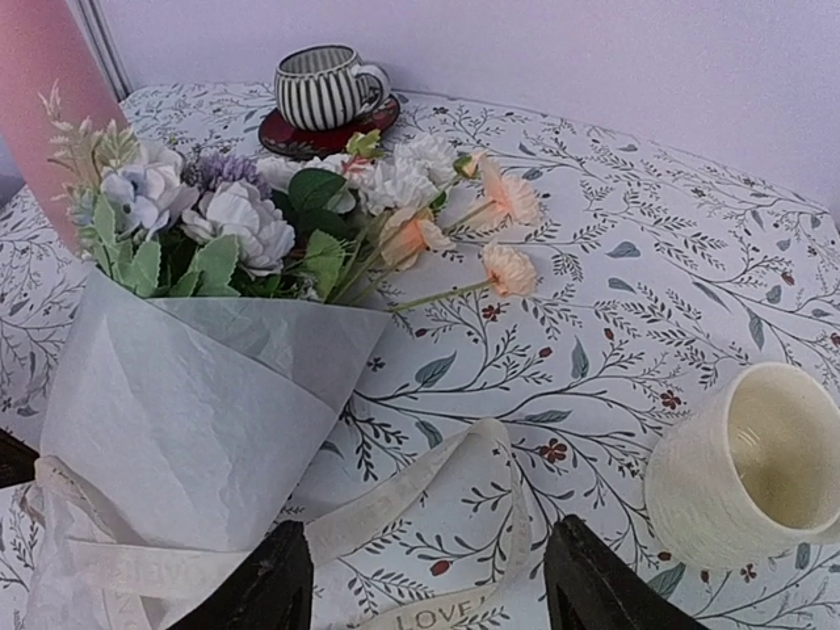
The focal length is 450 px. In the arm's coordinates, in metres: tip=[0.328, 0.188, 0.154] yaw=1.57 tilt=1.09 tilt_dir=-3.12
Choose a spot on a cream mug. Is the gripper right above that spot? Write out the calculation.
Cream mug: at (780, 471)
Going straight down, the gripper lands at: (442, 577)
Error right in the image ≈ 0.210 m
Error up in the image ≈ 0.025 m
Image right, in the arm's axes = (cos(yaw), sin(yaw)) = (cos(1.57), sin(1.57)) = (0.001, 1.000)
Image up, in the arm's axes = (-sin(yaw), cos(yaw)) = (-1.000, 0.001)
Move = error right * image right + error up * image up = 0.210 * (0.001, 1.000) + 0.025 * (-1.000, 0.001) = (-0.025, 0.210) m
Target = tip + move = (0.328, 0.188) + (-0.025, 0.210) = (0.303, 0.398) m
Length of the move = sqrt((-0.025)^2 + 0.210^2) = 0.211 m
Lined up (within 0.02 m)? 0.211 >= 0.02, so no
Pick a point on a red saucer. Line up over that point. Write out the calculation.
Red saucer: at (286, 141)
Going straight down, the gripper lands at: (442, 577)
Error right in the image ≈ -0.148 m
Error up in the image ≈ 0.401 m
Image right, in the arm's axes = (cos(yaw), sin(yaw)) = (cos(1.57), sin(1.57)) = (0.001, 1.000)
Image up, in the arm's axes = (-sin(yaw), cos(yaw)) = (-1.000, 0.001)
Move = error right * image right + error up * image up = -0.148 * (0.001, 1.000) + 0.401 * (-1.000, 0.001) = (-0.401, -0.148) m
Target = tip + move = (0.328, 0.188) + (-0.401, -0.148) = (-0.073, 0.040) m
Length of the move = sqrt((-0.401)^2 + (-0.148)^2) = 0.427 m
Already lined up (within 0.02 m)? 0.427 >= 0.02, so no
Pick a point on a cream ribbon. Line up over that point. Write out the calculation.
Cream ribbon: at (129, 574)
Going straight down, the gripper lands at: (442, 577)
Error right in the image ≈ -0.148 m
Error up in the image ≈ -0.017 m
Image right, in the arm's axes = (cos(yaw), sin(yaw)) = (cos(1.57), sin(1.57)) = (0.001, 1.000)
Image up, in the arm's axes = (-sin(yaw), cos(yaw)) = (-1.000, 0.001)
Move = error right * image right + error up * image up = -0.148 * (0.001, 1.000) + (-0.017) * (-1.000, 0.001) = (0.017, -0.148) m
Target = tip + move = (0.328, 0.188) + (0.017, -0.148) = (0.345, 0.040) m
Length of the move = sqrt(0.017^2 + (-0.148)^2) = 0.149 m
Already lined up (within 0.02 m)? 0.149 >= 0.02, so no
